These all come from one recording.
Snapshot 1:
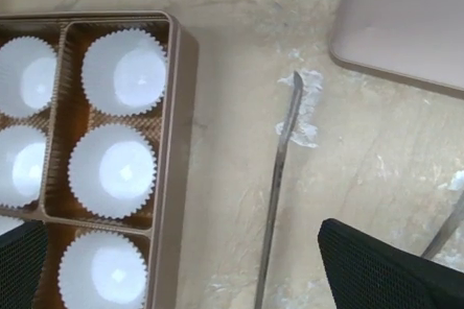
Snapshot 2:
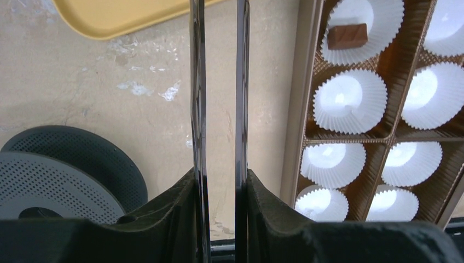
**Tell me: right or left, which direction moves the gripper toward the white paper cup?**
Right.

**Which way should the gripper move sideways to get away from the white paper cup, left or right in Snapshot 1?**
Right.

